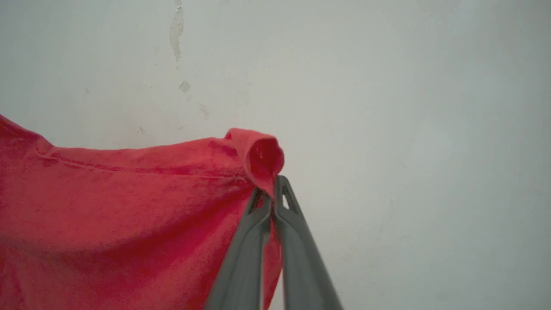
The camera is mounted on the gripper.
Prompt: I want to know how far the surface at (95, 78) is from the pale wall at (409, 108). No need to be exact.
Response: Approx. 51 centimetres.

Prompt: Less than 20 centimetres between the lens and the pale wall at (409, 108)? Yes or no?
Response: No.

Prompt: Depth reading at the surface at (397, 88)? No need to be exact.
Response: Approx. 30 centimetres.

